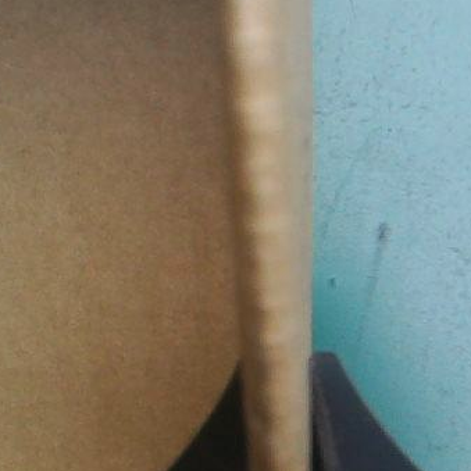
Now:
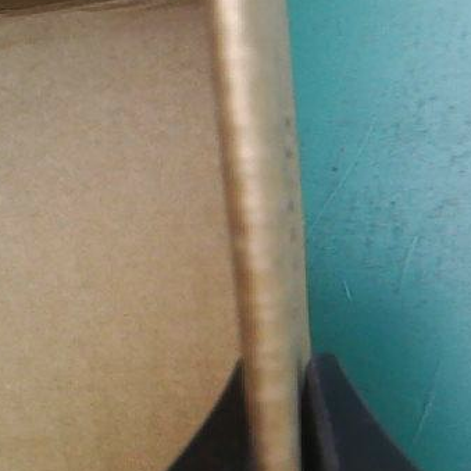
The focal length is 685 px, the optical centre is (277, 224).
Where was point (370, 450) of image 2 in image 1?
on the gripper
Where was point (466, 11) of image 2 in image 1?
[304, 11]
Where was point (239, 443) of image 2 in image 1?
on the gripper
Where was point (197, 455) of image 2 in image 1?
on the gripper
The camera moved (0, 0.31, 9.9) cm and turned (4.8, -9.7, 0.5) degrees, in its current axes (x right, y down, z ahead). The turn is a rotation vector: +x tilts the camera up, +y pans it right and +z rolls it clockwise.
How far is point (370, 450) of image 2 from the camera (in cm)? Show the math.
Same point in image 1: it moves with the camera, so can't triangulate
Estimated depth ≈ 8.6 cm
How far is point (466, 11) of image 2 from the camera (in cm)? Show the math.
Same point in image 1: (304, 11)
Lens distortion: small
Without the rotation = (304, 11) rotated by (-4.8, 9.7, -0.5) degrees = (419, 68)
Parallax in y = 68 - 11 = 57 px
Pixels from centre = 68 - 224 = -156 px
Depth = (focal length × move down - pixels from centre × move ahead) / parallax = (685 × 0.31 - (-156) × 9.9) / 57 = (212.35 - (-1544.4)) / 57 = 1756.75 / 57 = 30.8 cm
